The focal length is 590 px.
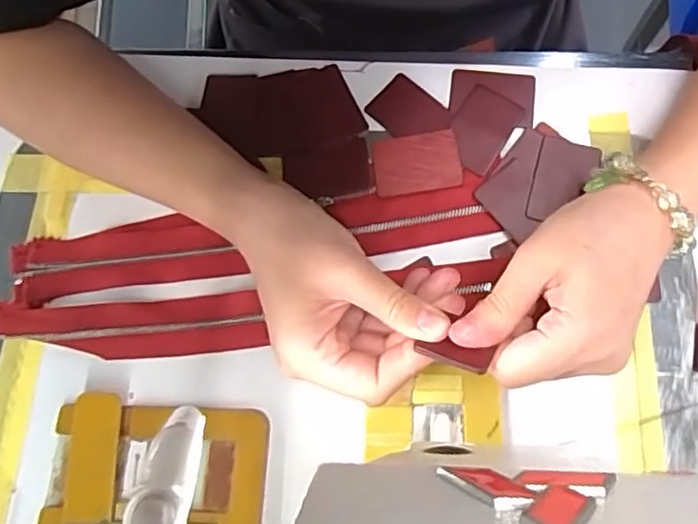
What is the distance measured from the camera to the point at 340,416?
0.340 m

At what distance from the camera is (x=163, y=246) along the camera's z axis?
0.361m

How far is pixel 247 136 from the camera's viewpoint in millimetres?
370

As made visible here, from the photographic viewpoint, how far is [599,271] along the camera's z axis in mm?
250

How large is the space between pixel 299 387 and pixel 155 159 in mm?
145

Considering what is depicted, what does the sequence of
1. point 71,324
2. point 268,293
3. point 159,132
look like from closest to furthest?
point 268,293 → point 159,132 → point 71,324

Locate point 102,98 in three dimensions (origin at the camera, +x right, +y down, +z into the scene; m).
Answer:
(-0.129, -0.088, 0.320)

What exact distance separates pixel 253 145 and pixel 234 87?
0.140 ft

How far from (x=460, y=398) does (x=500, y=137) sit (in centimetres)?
14.9

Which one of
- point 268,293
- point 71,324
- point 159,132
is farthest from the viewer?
point 71,324

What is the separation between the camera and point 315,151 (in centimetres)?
36.2

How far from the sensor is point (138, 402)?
0.358 meters

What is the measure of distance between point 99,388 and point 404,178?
20.5 cm

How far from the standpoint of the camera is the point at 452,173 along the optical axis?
0.344 meters

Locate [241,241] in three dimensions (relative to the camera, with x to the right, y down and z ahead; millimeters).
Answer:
(-52, -12, 305)

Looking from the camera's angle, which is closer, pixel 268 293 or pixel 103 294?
pixel 268 293

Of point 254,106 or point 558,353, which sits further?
point 254,106

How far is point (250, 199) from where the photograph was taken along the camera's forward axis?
0.967ft

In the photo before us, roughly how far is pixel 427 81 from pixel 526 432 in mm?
209

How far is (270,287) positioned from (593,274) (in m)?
0.147

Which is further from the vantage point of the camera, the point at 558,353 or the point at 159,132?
the point at 159,132

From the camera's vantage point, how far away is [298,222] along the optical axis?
0.941ft

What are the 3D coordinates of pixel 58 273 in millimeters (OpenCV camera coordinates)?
(-165, 3, 371)
